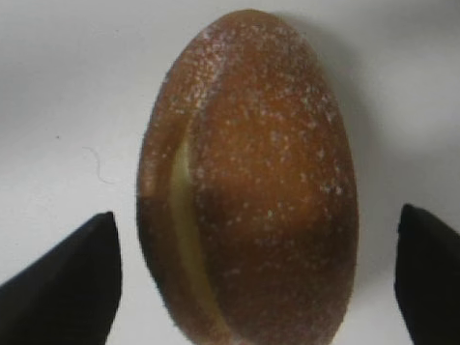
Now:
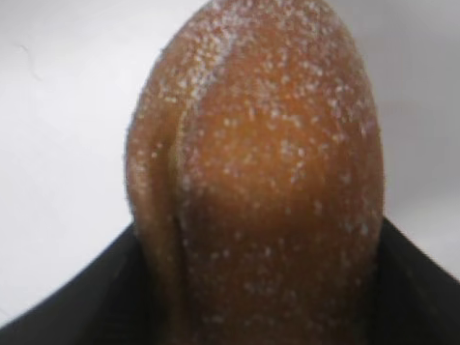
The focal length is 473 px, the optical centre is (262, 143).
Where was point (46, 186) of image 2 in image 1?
hidden
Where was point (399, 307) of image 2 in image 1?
on the gripper
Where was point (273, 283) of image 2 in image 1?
moved
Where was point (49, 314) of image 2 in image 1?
on the gripper
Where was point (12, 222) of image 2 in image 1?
hidden
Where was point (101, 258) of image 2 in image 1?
on the gripper
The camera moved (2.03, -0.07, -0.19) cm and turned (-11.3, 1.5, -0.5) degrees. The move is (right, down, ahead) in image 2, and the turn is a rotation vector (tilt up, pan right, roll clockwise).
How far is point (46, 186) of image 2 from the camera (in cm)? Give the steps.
In image 1: hidden, so can't triangulate
Depth ≈ 20.4 cm
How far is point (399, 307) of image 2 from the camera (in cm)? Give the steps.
In image 1: it moves with the camera, so can't triangulate
Depth ≈ 8.5 cm
